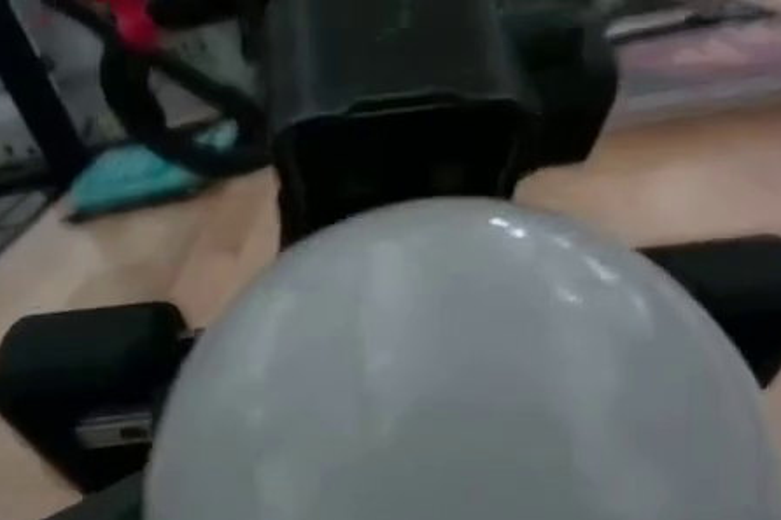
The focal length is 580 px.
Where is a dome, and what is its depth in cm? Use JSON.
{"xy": [464, 436], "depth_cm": 5.6}
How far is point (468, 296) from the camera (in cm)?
6.2
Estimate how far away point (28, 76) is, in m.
0.562
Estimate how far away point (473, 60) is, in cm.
10.5
